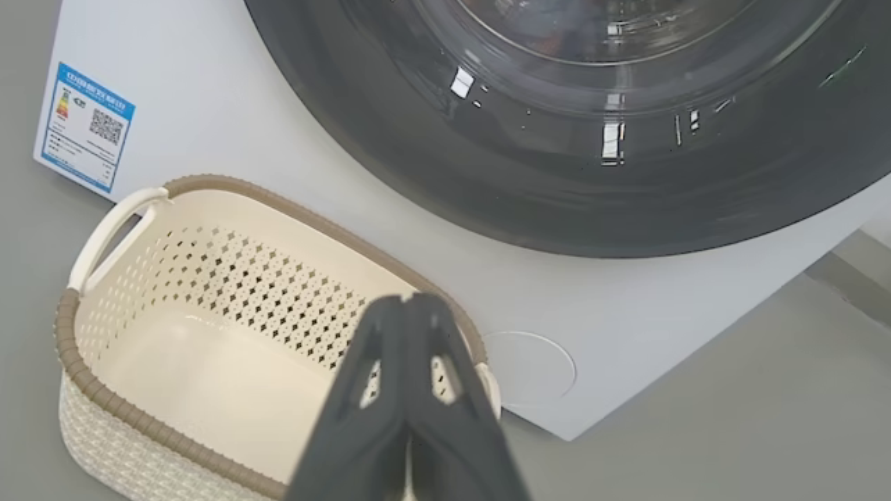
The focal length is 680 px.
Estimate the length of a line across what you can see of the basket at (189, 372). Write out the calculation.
Real size ≈ 23.6 cm
Edge pixels: (107, 484), (307, 211)
Apparent size = √((307 - 107)² + (484 - 211)²) = 338 px
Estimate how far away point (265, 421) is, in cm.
54.6
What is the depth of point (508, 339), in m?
0.606
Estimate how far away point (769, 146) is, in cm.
42.5
